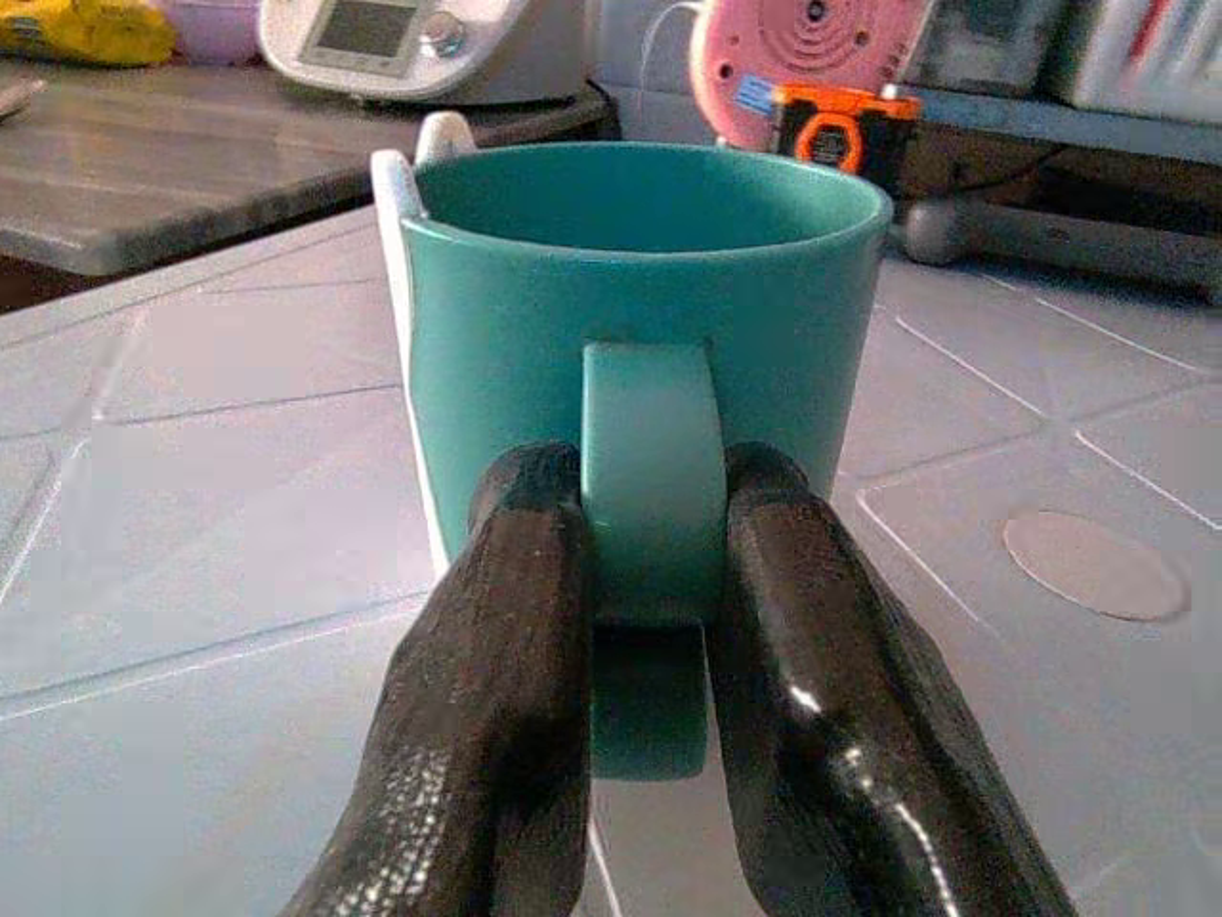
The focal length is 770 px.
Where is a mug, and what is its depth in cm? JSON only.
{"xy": [646, 304], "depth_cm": 9.3}
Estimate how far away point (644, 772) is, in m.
0.092
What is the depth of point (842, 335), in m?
0.117
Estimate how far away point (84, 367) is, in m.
0.237
